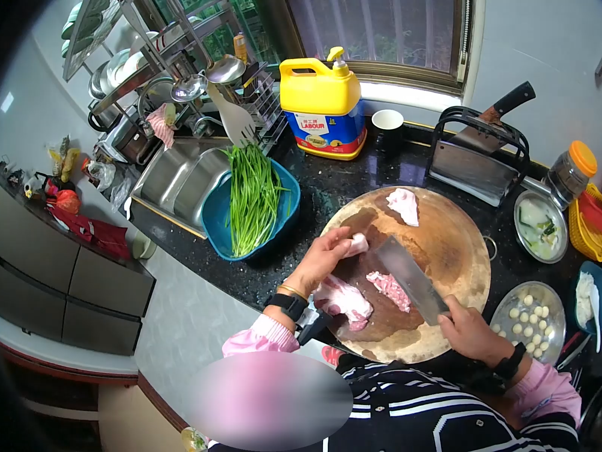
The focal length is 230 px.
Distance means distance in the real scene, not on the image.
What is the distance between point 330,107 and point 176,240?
0.632m

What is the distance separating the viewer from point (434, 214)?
0.447 m

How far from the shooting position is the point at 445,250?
41.2cm

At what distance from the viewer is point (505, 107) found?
0.241 metres

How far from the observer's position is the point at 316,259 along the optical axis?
1.186ft

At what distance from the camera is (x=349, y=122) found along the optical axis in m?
0.496

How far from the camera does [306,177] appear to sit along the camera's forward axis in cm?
64.7

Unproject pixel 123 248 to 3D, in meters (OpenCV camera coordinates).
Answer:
(-1.522, 0.192, 1.540)

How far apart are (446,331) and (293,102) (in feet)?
1.865

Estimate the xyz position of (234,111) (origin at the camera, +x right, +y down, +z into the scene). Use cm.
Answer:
(-17.3, -28.2, 51.5)

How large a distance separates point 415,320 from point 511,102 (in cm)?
44.0

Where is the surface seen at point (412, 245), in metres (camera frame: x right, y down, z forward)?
(0.230, 0.041, 0.440)

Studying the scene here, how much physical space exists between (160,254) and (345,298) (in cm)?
202.4

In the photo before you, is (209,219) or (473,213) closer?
(473,213)

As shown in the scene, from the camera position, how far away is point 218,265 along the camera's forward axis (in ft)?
2.025

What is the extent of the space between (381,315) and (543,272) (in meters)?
0.437

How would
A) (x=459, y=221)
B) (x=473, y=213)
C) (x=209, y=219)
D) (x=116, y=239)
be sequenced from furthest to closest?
1. (x=116, y=239)
2. (x=209, y=219)
3. (x=473, y=213)
4. (x=459, y=221)

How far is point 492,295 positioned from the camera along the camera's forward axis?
364 millimetres

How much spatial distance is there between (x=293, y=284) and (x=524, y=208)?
1.825ft

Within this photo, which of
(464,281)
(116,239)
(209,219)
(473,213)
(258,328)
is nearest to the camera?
(258,328)

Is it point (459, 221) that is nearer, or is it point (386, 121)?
point (459, 221)

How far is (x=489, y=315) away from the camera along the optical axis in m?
0.343

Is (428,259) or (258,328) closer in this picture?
(258,328)
